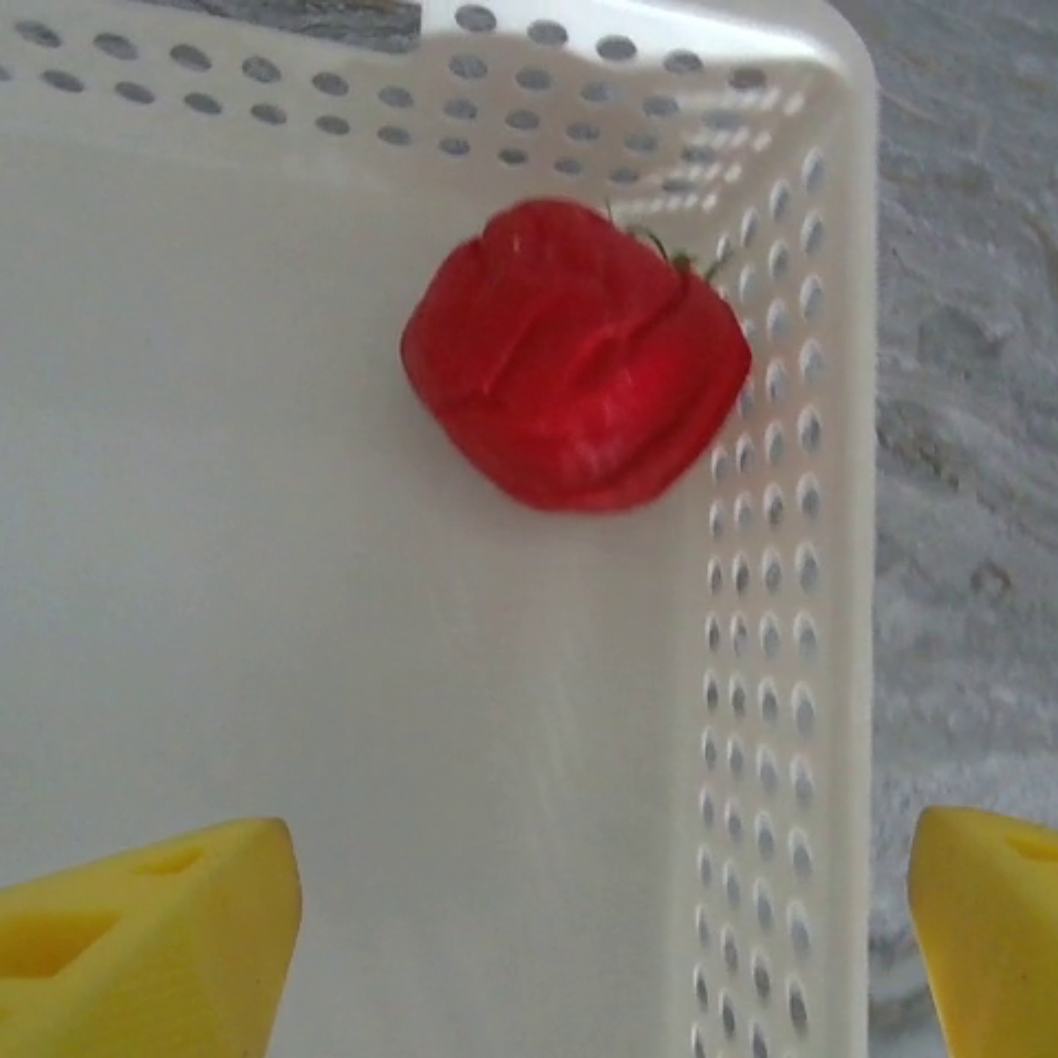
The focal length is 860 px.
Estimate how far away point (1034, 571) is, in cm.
27.5
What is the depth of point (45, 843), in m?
0.197
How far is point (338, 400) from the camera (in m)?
0.222
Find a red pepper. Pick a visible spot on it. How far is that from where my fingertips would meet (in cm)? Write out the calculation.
Where the fingertips would meet: pixel (605, 855), depth ≈ 9.3 cm
Red pepper: pixel (576, 358), depth ≈ 17.0 cm
Forward = object depth - fingertip depth = 17.0 - 9.3 = 7.7 cm
Right of the fingertips ≈ -0.5 cm
Down from the fingertips ≈ -6.9 cm
Total distance = √(forward² + right² + down²) = √(7.7² + (-0.5)² + (-6.9)²) = 10.4 cm
